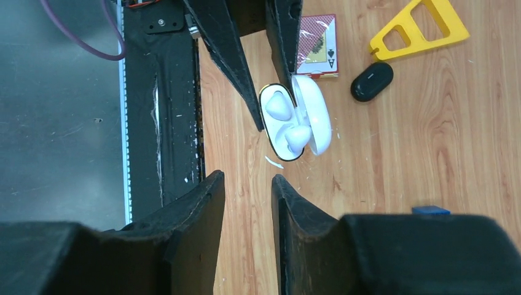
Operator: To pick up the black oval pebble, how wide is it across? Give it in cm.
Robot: About 3.7 cm.
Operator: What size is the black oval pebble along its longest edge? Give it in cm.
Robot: About 6.8 cm.
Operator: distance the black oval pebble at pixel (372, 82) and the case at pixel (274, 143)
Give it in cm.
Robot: About 26.8 cm.
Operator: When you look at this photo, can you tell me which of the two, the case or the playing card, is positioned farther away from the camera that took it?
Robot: The playing card.
